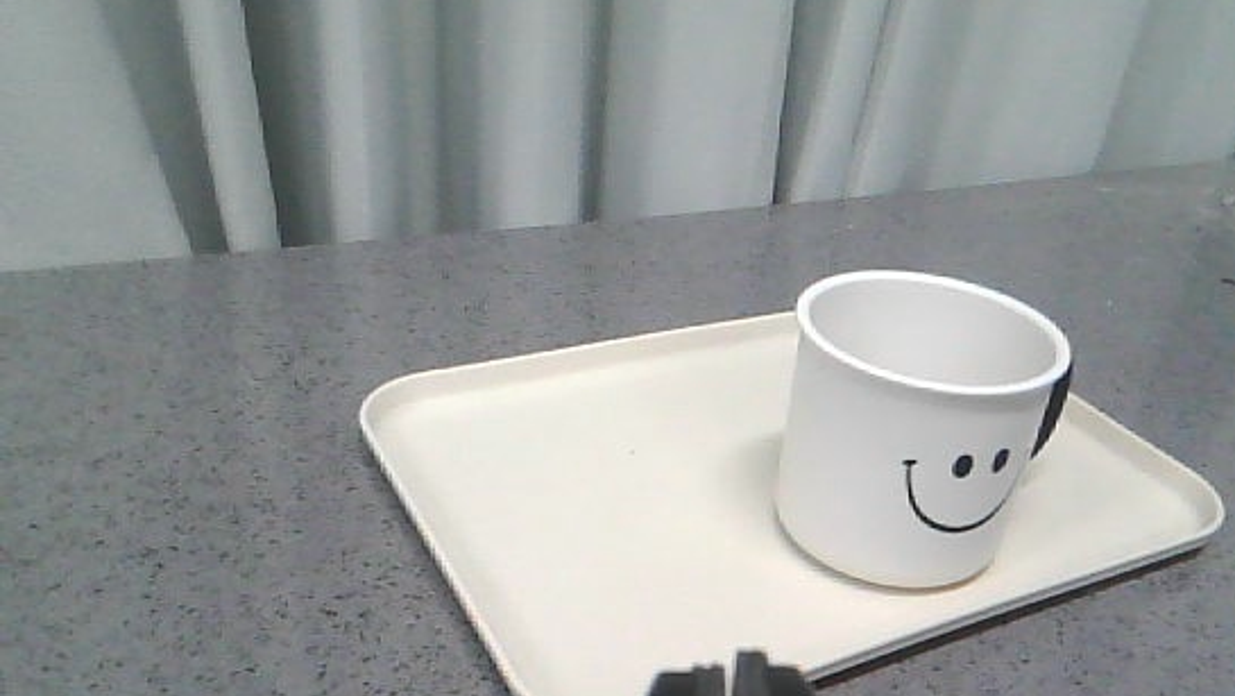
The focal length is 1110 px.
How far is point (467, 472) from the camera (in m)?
0.427
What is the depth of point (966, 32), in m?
0.745
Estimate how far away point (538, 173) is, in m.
0.642
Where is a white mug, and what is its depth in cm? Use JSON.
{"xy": [930, 386], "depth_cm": 34.2}
